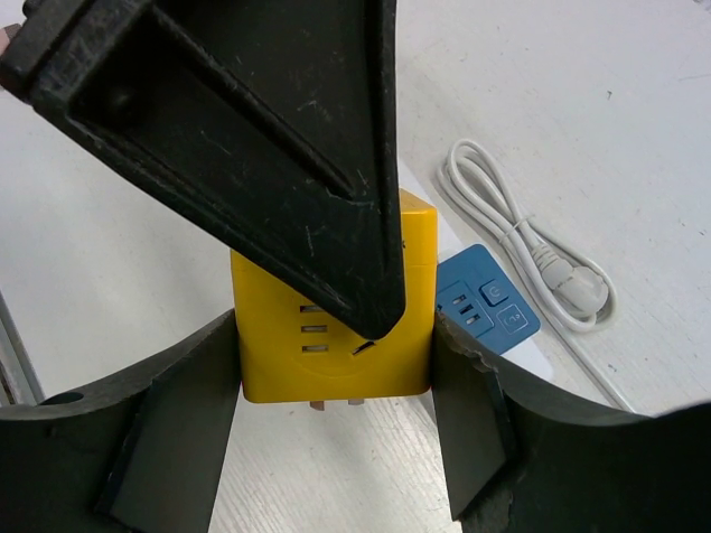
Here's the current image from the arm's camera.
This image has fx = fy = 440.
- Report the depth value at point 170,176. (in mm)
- Close to 80 mm.
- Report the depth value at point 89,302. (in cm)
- It's 32.4 cm away.
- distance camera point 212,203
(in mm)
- Depth: 85 mm.
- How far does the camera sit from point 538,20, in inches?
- 17.5 in from the camera.
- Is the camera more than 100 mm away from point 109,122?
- no
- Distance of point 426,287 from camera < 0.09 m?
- no
